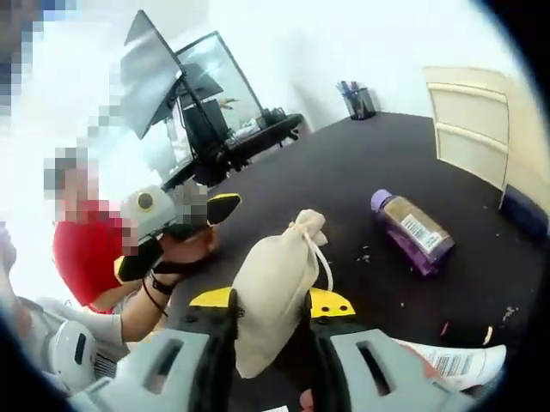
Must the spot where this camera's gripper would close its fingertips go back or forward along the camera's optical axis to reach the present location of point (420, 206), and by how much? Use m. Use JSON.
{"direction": "forward", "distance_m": 0.022}

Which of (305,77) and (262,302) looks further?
(305,77)

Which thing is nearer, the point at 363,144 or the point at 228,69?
the point at 363,144

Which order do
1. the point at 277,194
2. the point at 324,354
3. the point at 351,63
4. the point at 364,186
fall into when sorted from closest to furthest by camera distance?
1. the point at 324,354
2. the point at 364,186
3. the point at 277,194
4. the point at 351,63

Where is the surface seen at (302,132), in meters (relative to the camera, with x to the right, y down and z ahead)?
(0.233, -0.594, 1.382)

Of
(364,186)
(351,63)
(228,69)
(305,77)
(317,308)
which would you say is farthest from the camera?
(228,69)

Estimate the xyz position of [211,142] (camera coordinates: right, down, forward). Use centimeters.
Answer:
(-37.7, -39.0, 102.3)

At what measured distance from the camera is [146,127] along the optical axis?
69.3 centimetres

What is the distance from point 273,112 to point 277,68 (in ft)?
1.163

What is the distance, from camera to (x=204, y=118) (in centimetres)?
93.6

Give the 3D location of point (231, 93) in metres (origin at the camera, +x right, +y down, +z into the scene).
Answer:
(-0.542, -1.452, 1.999)

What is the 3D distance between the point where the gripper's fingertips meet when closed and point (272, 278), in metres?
0.033

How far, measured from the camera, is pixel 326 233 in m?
0.197

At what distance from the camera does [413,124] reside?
30.2 cm

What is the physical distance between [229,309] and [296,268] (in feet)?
0.156

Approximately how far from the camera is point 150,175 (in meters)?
2.074

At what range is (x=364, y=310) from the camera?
108mm

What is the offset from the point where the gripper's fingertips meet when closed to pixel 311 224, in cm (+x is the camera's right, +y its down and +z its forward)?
(1.6, -4.2, 0.2)

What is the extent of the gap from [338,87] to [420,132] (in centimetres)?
37.3

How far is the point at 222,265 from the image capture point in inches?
9.18

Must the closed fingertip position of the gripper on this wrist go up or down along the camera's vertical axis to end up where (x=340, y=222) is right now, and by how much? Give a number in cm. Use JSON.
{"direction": "up", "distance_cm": 3.6}

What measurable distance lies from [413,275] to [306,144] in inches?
17.69

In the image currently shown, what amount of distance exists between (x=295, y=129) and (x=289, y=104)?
0.214 metres

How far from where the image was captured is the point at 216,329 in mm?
60

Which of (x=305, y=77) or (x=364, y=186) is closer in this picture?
(x=364, y=186)

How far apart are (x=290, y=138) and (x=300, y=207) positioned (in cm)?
122.0

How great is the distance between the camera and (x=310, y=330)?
6.4cm
